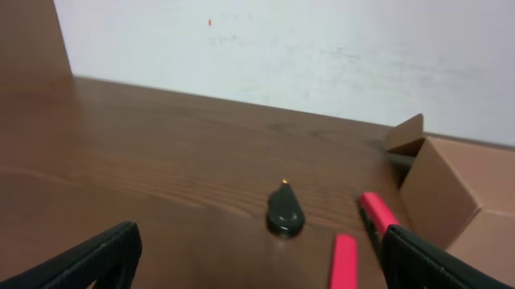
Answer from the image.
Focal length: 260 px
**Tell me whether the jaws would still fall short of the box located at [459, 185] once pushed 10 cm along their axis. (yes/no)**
Yes

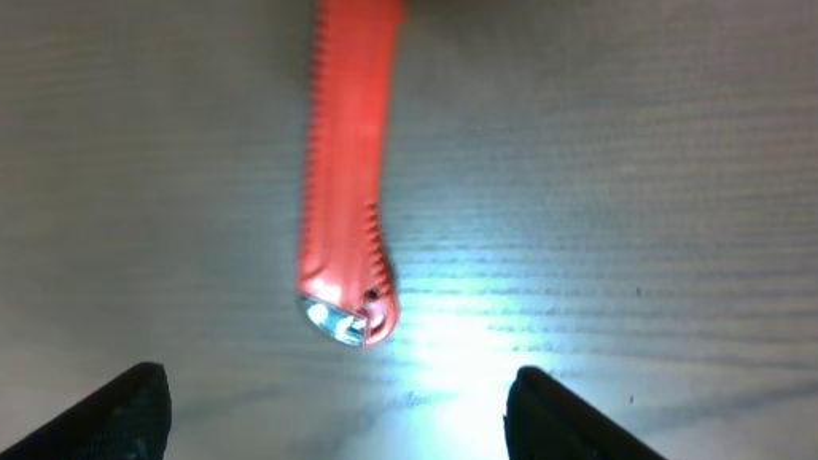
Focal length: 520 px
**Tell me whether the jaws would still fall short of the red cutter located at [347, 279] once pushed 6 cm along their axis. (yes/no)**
Yes

